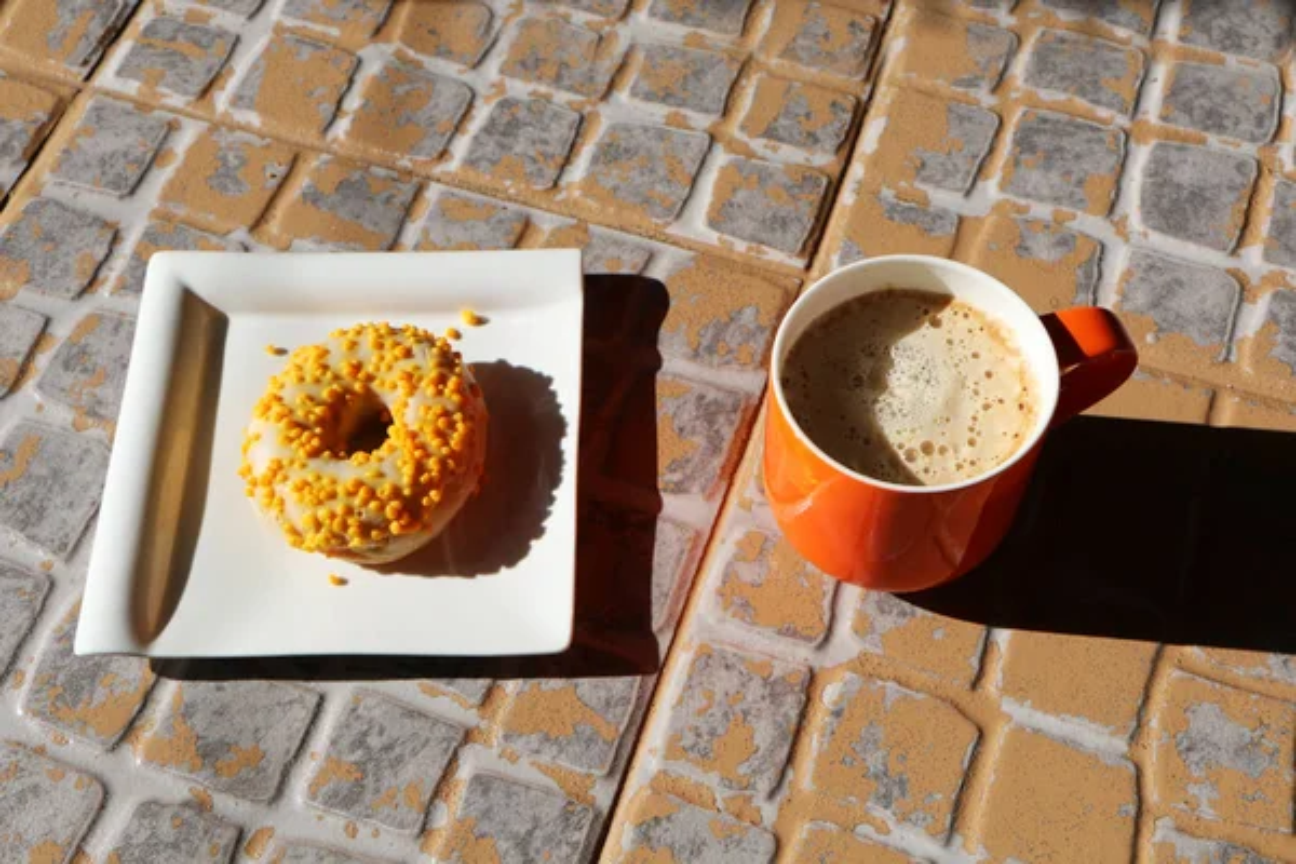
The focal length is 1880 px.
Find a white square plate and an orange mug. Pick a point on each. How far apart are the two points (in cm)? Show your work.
White square plate: at (240, 558), depth ≈ 62.5 cm
Orange mug: at (953, 510), depth ≈ 55.5 cm
Difference in the image plane ≈ 22.6 cm
Depth difference = 62.5 − 55.5 = 7.0 cm
Straight-line distance = √(difference in the image plane² + depth difference²) = √(22.6² + 7.0²) = 23.7 cm
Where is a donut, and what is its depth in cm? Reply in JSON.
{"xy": [366, 443], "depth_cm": 64.3}
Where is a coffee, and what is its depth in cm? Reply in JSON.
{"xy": [910, 387], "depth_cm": 57.9}
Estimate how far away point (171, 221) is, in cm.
71.4
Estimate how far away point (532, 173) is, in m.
0.720
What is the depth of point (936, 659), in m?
0.623
